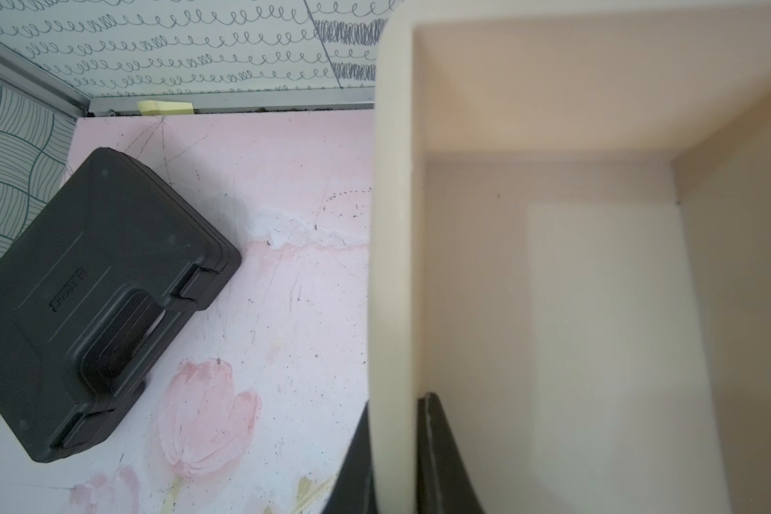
(1) Is the black case seen at (119,259) left or right of the gripper, and by how much? [cm] Reply in plain English.
Solution: It comes to 26.9 centimeters to the left.
(2) how far in front of the tool tip is the black case seen at (119,259), along the approach
[cm] Reply in plain English.
Solution: Approx. 20.2 centimeters.
